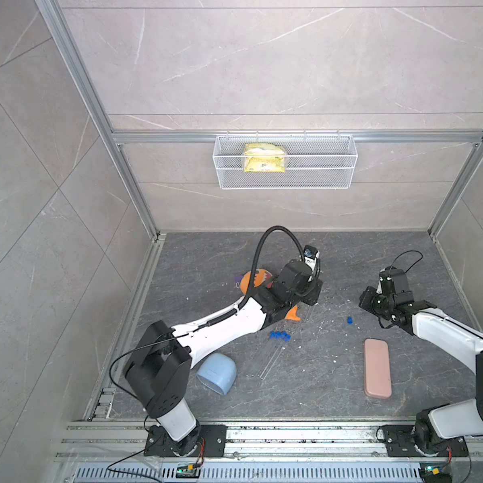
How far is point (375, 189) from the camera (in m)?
1.11
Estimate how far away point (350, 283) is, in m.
1.07
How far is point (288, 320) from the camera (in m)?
0.97
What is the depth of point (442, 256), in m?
1.23
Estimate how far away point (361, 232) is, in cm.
123.0
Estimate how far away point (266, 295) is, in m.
0.62
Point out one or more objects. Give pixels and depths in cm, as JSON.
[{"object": "white wire basket", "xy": [333, 165], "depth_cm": 90.3}, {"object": "pink rectangular case", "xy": [376, 356], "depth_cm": 87.1}]
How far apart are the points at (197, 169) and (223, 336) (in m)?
0.72
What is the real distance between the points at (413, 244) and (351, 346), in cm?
54.0
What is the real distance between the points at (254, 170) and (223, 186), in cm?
14.5
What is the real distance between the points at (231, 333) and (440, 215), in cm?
103.5
